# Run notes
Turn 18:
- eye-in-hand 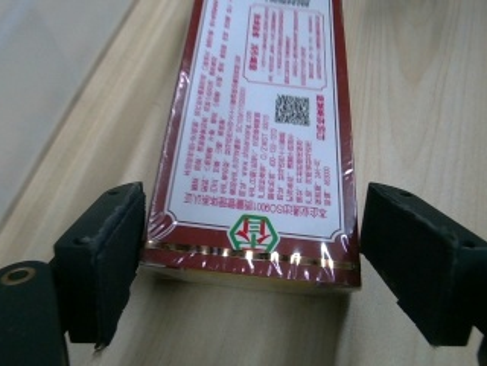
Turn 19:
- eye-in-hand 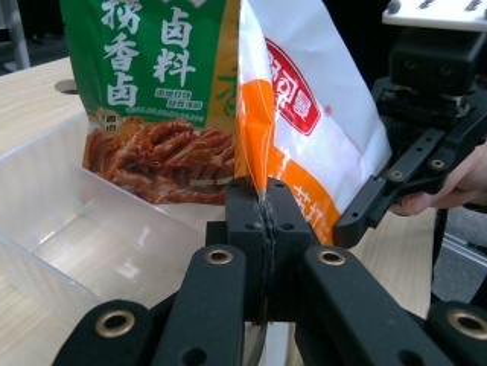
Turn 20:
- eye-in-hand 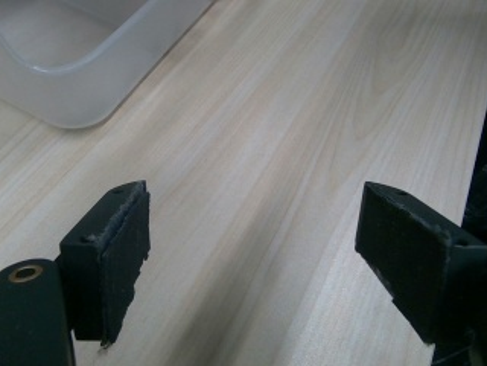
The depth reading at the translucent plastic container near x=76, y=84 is 0.142 meters.
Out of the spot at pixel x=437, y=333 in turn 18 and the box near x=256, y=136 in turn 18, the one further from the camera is the box near x=256, y=136 in turn 18.
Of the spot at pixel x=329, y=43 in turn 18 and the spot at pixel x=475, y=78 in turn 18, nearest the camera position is the spot at pixel x=329, y=43 in turn 18.
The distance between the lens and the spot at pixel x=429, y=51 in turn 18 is 0.161 meters.
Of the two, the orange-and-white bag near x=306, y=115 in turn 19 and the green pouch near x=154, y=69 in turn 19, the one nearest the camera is the orange-and-white bag.
